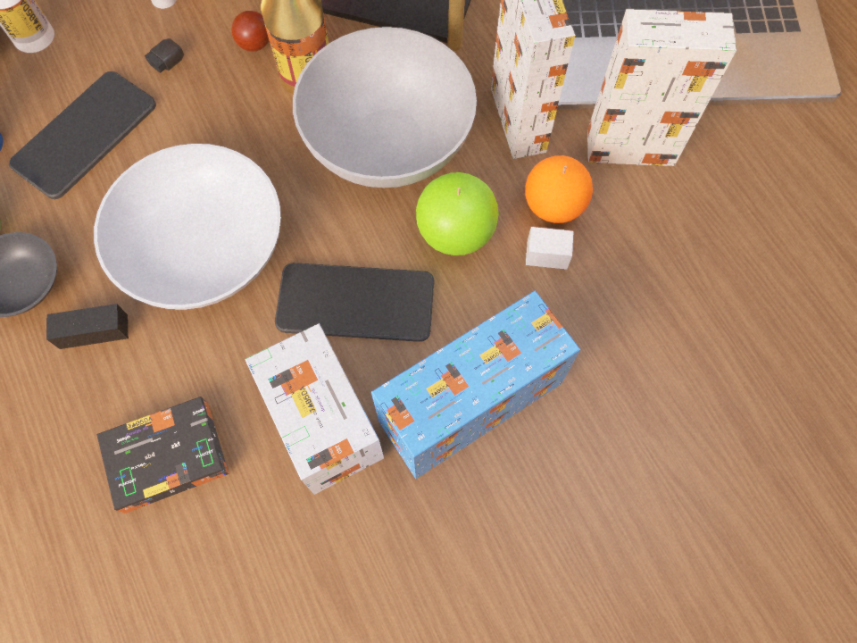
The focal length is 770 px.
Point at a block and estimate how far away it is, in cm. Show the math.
Pixel: (87, 326)
Edges: (84, 309), (89, 343)
Span in the image = sqrt((89 - 84)**2 + (343 - 309)**2) = 34 px
Actual span ~ 3.3 cm
Depth = focal length * actual span / span in the image = 770 * 3.3 / 34 = 74.7 cm
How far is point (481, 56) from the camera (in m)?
0.869
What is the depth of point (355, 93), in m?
0.832
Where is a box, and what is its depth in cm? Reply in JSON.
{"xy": [474, 383], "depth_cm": 62.4}
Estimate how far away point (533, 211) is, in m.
0.770
